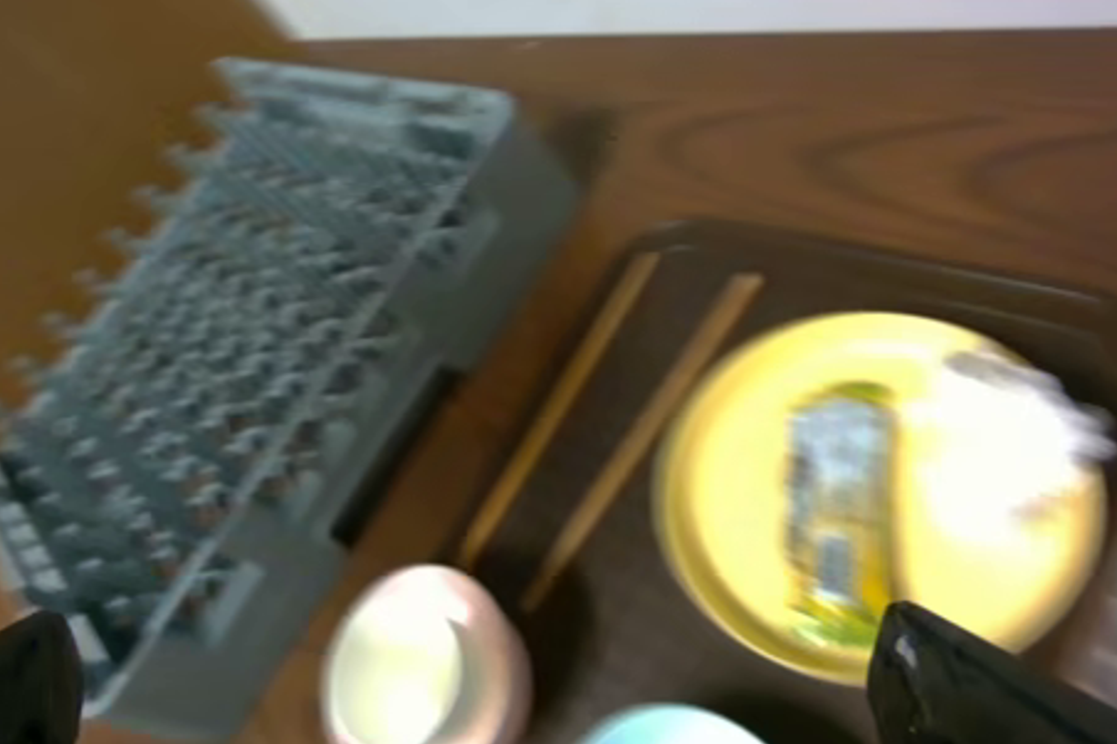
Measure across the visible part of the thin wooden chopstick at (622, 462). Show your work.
Actual size ≈ 24.0 cm
Opposite edges: (524, 606), (751, 276)
Apparent size = √((751 − 524)² + (606 − 276)²) = 401 px
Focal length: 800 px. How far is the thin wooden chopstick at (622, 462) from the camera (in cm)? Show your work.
Distance = focal length × actual size ÷ apparent size = 800 × 24.0 ÷ 401 = 47.9 cm
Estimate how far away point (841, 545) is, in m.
0.363
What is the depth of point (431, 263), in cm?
52.5
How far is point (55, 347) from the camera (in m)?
0.904
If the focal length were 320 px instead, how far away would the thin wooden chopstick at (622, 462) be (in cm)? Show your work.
Distance = focal length × actual size ÷ apparent size = 320 × 24.0 ÷ 401 = 19.2 cm
